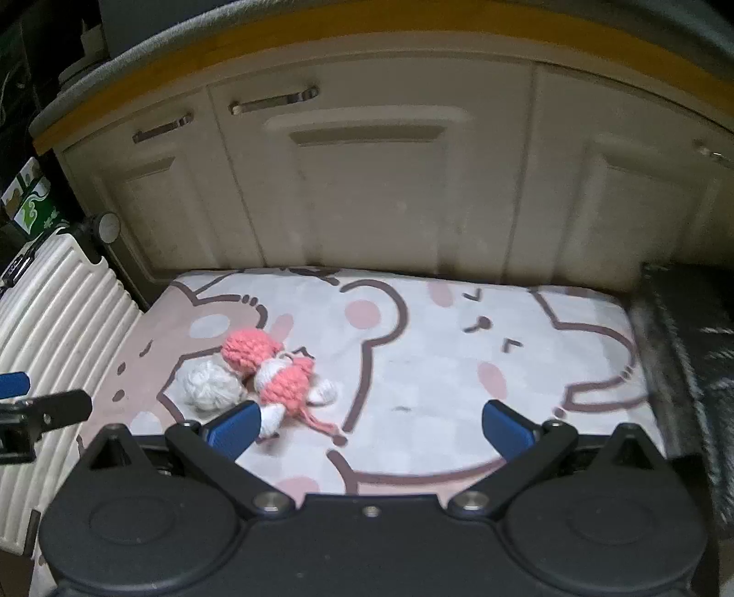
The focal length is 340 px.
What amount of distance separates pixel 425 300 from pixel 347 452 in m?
0.22

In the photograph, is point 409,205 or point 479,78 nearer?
point 479,78

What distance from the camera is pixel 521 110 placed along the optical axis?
0.28 meters

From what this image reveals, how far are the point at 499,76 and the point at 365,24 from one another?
14.1cm

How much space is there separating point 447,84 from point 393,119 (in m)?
0.07

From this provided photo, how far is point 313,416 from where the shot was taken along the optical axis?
30.1 cm

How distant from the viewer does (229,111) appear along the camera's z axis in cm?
31.7

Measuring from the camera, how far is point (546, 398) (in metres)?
0.33

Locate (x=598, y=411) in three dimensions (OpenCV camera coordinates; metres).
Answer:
(0.254, 0.106, 0.315)

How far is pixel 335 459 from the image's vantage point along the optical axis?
27.3cm

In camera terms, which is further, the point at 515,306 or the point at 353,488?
the point at 515,306

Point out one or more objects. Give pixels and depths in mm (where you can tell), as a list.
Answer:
- dark rug (688, 345)
- yarn ball (209, 384): 308 mm
- doll (275, 374)
- mat (436, 368): 351 mm

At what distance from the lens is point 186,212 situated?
41.1 centimetres

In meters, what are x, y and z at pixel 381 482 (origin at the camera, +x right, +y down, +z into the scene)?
(0.006, 0.136, 0.258)

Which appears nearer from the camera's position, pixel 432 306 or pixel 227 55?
pixel 227 55

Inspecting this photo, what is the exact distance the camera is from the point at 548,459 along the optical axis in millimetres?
67

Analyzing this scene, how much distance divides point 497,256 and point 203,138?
40.0cm

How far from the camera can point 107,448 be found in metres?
0.06
